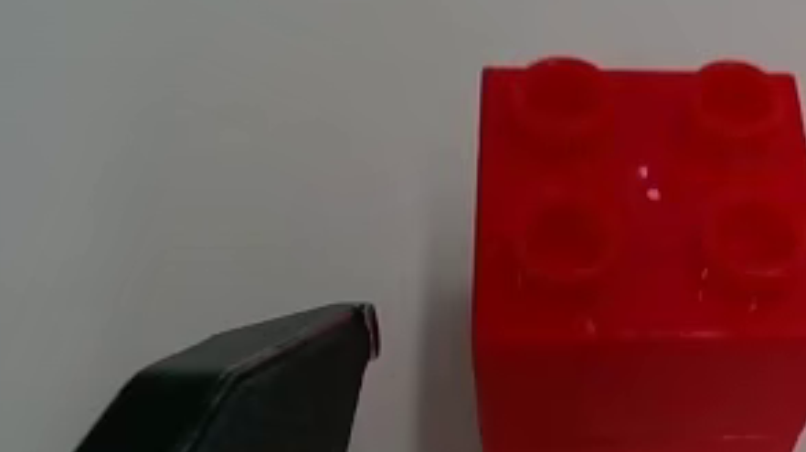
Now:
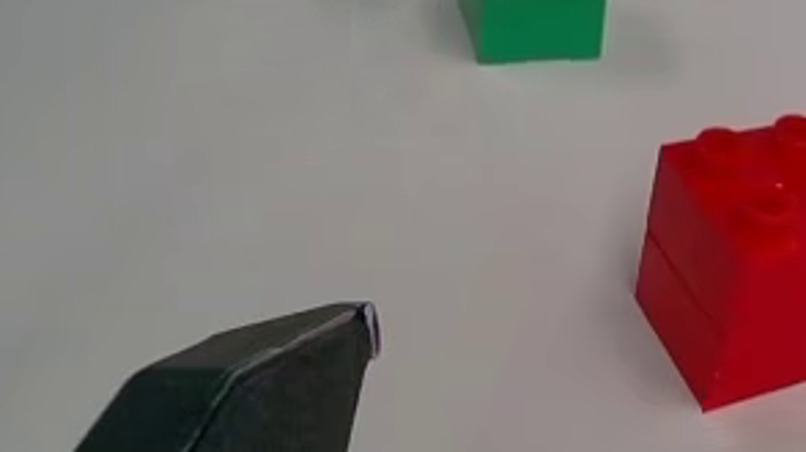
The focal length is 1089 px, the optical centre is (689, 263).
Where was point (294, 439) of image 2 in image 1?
on the gripper
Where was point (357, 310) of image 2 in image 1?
on the gripper
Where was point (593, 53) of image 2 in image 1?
out of view
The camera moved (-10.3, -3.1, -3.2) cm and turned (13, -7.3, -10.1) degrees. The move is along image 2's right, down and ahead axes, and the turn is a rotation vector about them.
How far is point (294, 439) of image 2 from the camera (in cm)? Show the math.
In image 1: it moves with the camera, so can't triangulate
Depth: about 8.2 cm
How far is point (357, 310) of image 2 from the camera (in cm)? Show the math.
In image 1: it moves with the camera, so can't triangulate
Depth: about 9.9 cm
